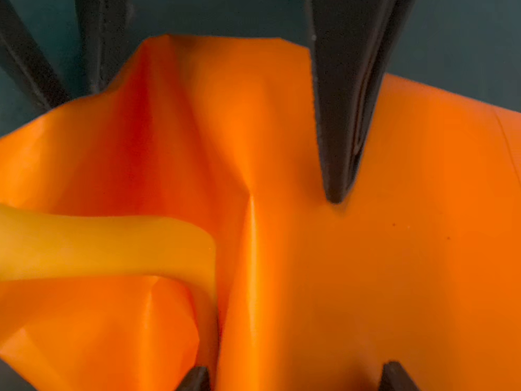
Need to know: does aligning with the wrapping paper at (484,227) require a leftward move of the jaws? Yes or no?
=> no
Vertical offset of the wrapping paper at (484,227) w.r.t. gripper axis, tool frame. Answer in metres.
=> up by 0.013 m
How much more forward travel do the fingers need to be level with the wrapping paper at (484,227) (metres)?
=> approximately 0.057 m
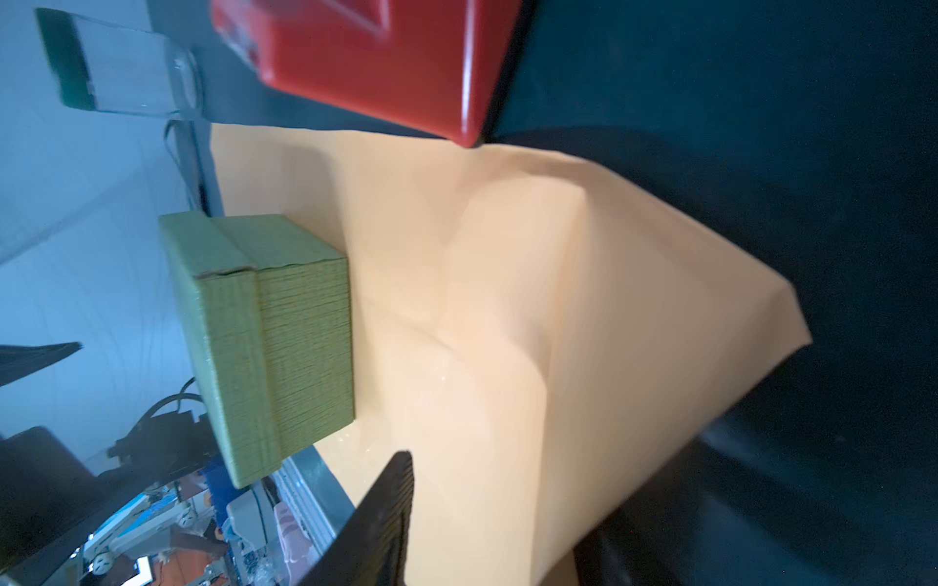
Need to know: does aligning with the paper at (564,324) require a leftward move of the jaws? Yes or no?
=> no
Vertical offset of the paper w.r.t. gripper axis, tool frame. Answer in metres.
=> up by 0.032 m
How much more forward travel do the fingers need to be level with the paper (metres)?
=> approximately 0.025 m
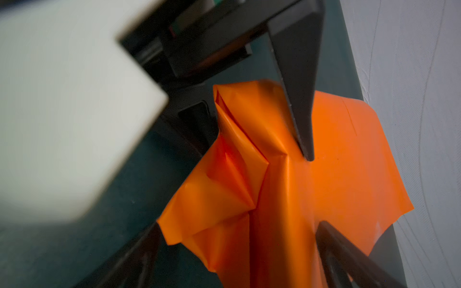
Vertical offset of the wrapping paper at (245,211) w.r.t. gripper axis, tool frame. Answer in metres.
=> up by 0.005 m
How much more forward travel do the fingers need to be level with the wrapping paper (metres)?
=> approximately 0.011 m
